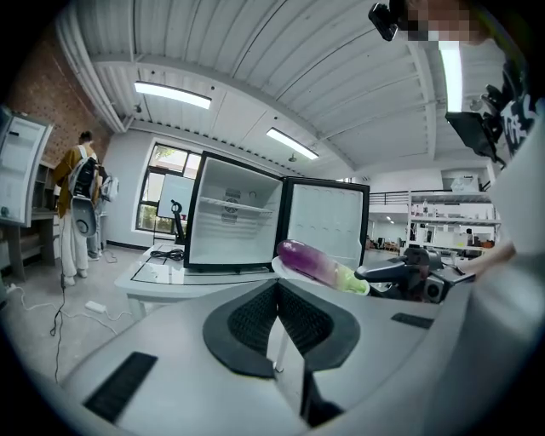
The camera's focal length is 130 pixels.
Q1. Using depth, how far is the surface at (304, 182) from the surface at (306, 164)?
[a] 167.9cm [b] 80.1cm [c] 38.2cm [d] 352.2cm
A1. [d] 352.2cm

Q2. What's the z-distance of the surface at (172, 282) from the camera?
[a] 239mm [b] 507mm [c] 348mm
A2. [c] 348mm

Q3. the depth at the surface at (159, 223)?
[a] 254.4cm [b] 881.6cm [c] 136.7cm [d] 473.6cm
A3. [a] 254.4cm

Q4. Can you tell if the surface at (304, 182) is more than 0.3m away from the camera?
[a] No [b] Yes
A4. [b] Yes

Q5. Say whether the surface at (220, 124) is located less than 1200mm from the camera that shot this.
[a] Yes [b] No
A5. [b] No

